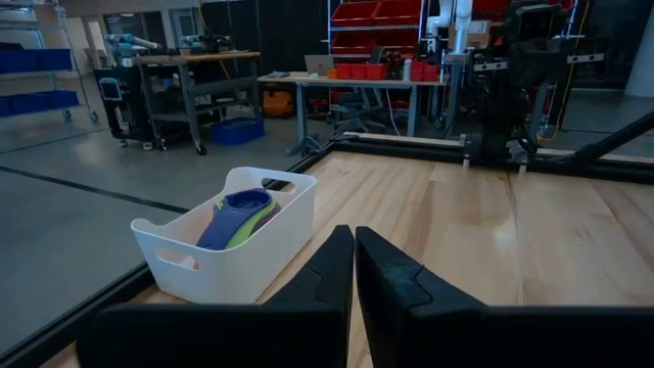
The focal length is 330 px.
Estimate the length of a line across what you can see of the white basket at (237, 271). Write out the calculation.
Physical span ≈ 20.0 cm
Edges: (155, 280), (314, 198)
Span in the image = √((314 − 155)² + (280 − 198)²) = 179 px
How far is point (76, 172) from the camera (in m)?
3.245
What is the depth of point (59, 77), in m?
5.106
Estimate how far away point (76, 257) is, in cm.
192.5
